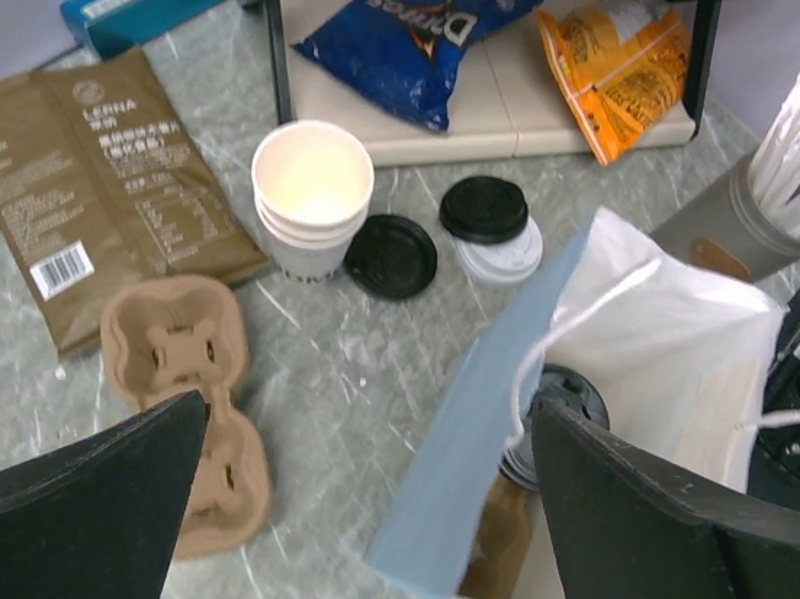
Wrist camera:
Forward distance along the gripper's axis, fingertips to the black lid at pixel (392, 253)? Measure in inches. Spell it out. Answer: thirteen inches
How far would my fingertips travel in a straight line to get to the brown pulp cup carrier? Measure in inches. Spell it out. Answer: fifteen inches
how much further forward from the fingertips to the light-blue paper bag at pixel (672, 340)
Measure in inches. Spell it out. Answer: six inches
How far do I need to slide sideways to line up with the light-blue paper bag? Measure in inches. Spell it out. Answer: seven inches to the right
